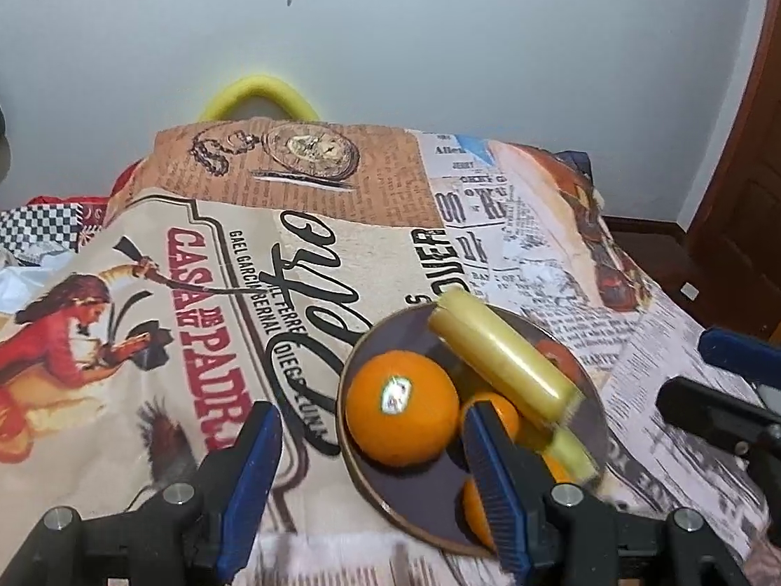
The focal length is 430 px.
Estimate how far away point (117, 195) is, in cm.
55.4
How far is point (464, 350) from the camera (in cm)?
24.7
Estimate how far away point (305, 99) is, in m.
1.176
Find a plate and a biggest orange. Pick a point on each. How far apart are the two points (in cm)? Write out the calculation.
Plate: pixel (418, 499), depth ~ 22.9 cm
Biggest orange: pixel (399, 404), depth ~ 21.7 cm
Offset across the image ~ 6.2 cm
Depth offset = 22.9 - 21.7 = 1.2 cm
Distance = sqrt(offset across the image**2 + depth offset**2) = sqrt(6.2**2 + 1.2**2) = 6.3 cm
